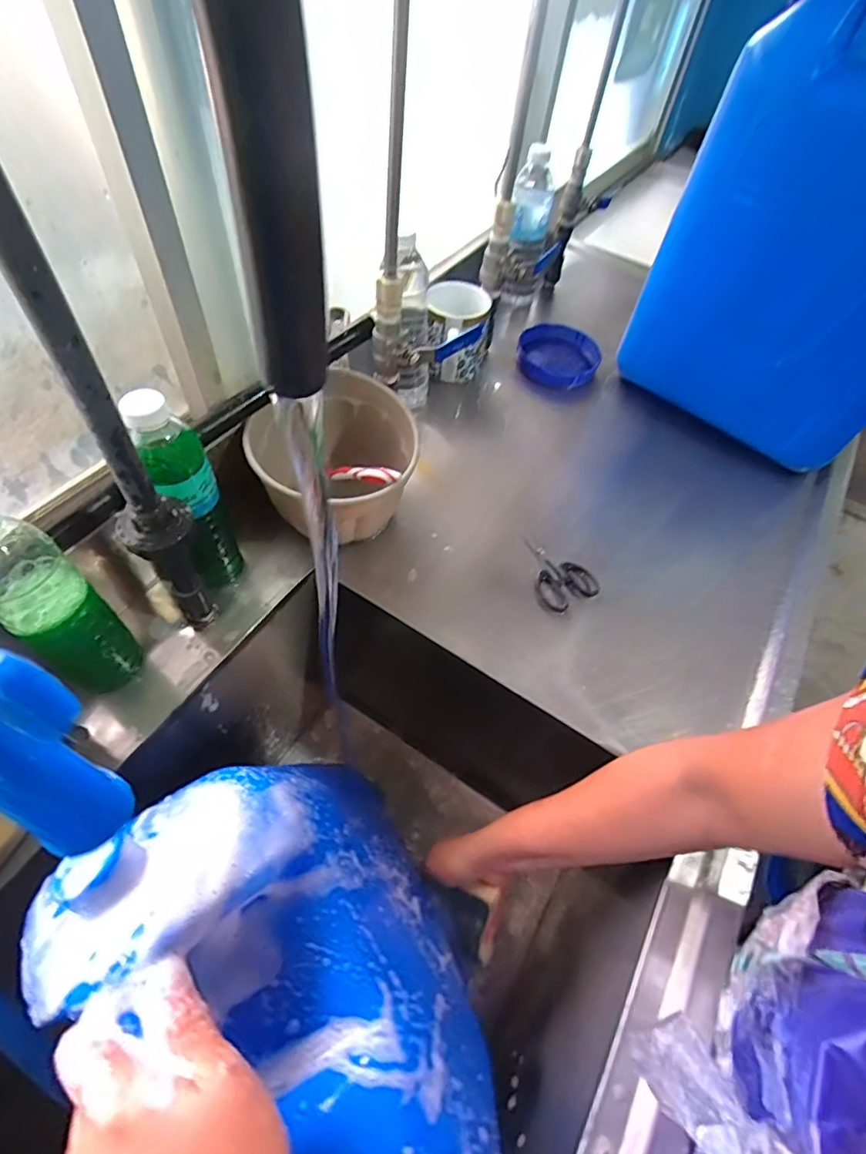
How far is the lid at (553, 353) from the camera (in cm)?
78.3
